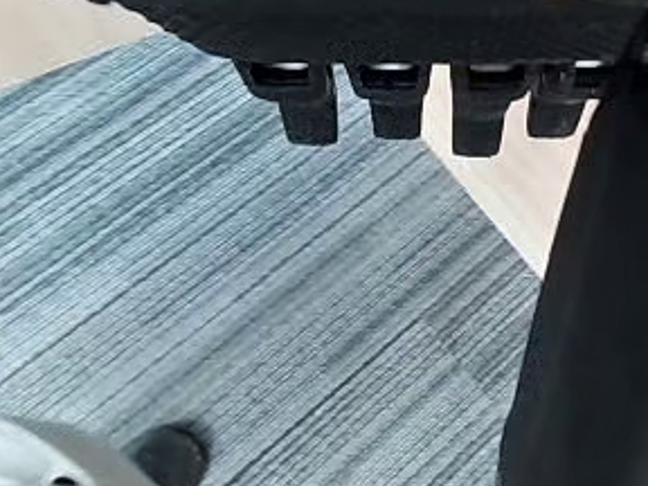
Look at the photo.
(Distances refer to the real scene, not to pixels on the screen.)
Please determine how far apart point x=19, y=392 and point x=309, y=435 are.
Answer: about 244 mm
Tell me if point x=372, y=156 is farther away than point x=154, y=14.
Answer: yes
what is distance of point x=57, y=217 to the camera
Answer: about 639 mm
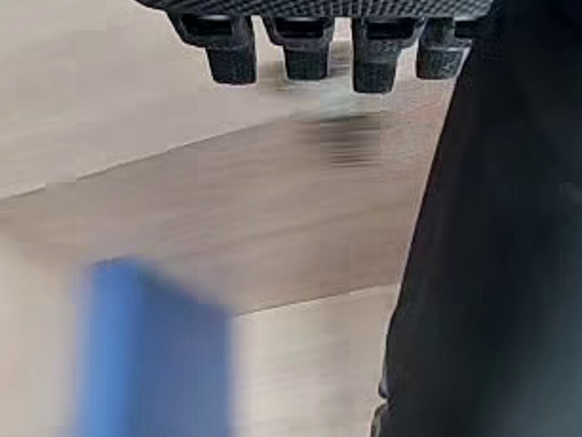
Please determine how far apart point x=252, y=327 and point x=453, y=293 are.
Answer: about 633 mm
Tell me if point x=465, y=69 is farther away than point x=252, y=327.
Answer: no
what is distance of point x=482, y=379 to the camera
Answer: about 61 mm
